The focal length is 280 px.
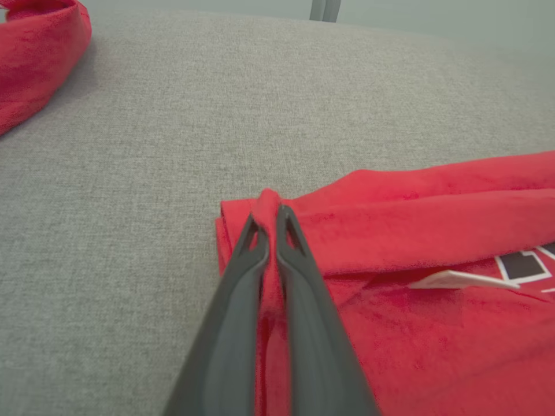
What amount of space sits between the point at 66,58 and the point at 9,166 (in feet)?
0.253

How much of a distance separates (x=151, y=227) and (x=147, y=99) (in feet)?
0.343

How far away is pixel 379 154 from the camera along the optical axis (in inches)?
7.29

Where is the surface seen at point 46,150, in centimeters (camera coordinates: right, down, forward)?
(-13.3, -3.3, 15.2)

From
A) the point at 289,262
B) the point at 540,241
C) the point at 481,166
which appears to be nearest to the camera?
the point at 289,262

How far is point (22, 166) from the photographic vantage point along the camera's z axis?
14.3 centimetres

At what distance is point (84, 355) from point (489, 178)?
0.716ft

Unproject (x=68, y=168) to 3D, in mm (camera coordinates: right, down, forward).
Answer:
(-115, -22, 146)

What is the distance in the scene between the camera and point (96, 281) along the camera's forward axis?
118 mm

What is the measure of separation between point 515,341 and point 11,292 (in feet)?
0.710

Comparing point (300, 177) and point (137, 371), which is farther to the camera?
point (300, 177)

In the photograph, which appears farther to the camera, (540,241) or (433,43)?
(433,43)

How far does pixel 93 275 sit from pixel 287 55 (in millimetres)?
233

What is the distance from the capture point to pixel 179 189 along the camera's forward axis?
149mm

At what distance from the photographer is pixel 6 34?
0.133 m

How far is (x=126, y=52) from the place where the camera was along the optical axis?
22.6cm

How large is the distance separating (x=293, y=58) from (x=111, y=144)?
0.175m

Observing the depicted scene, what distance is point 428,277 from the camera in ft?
0.438

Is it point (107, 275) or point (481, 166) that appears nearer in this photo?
point (107, 275)

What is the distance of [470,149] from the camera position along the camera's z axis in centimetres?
20.0

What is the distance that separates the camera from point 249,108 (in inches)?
7.71

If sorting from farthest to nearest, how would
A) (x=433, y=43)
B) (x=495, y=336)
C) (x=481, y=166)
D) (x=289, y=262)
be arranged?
(x=433, y=43), (x=481, y=166), (x=495, y=336), (x=289, y=262)

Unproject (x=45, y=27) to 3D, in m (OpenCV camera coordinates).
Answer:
(-0.130, -0.102, 0.143)
